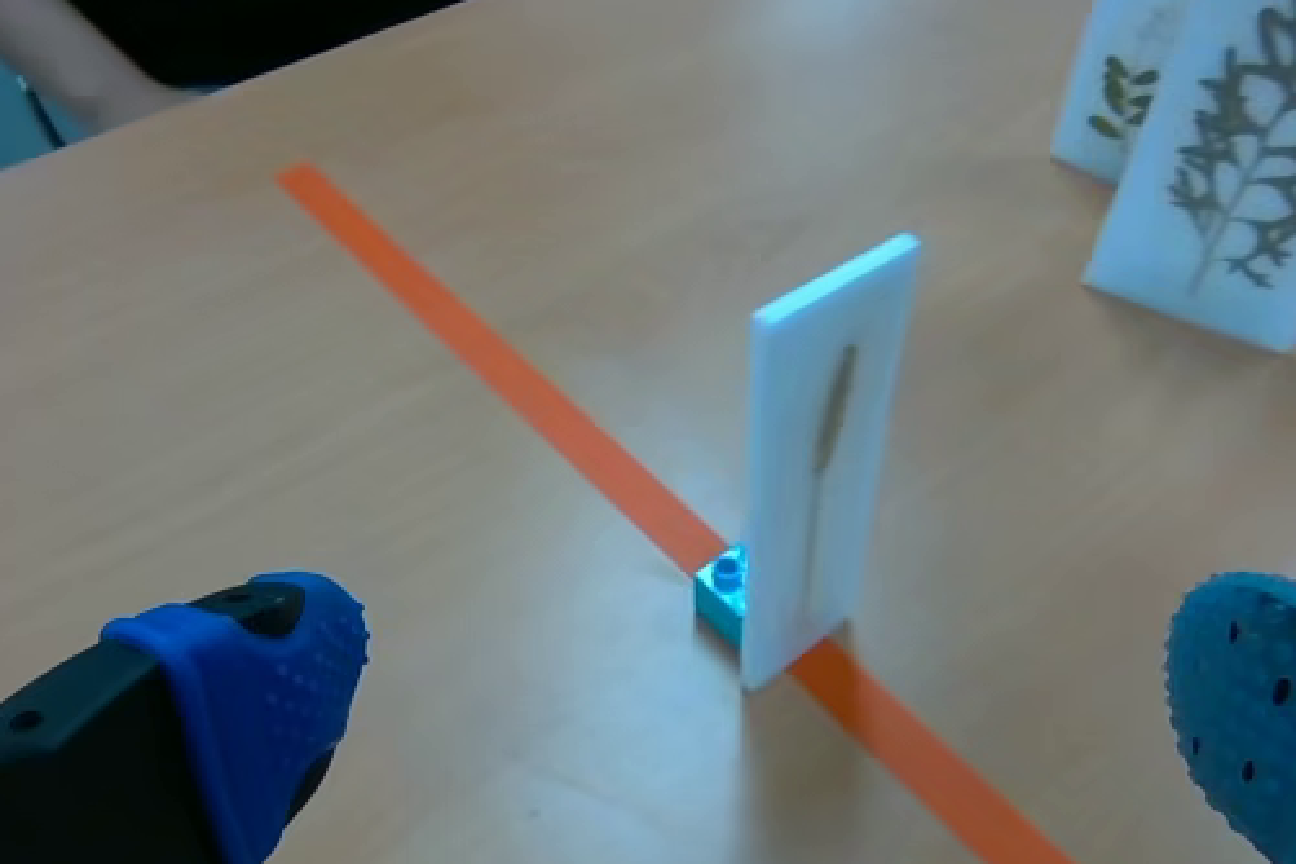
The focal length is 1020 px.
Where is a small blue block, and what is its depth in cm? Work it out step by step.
Pixel: (723, 591)
Edge pixels: (720, 554), (720, 637)
Size in the image = 637 - 554 = 83 px
Physical size: about 2.7 cm
Distance from the camera = focal length * physical size / size in the image = 1020 * 2.7 / 83 = 33.2 cm
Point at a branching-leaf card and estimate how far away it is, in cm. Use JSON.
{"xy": [1263, 151], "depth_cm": 37.1}
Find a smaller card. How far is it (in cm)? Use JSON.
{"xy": [1121, 73], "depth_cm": 46.0}
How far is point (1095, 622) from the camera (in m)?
0.34
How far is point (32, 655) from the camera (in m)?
0.34
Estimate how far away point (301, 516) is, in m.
0.37
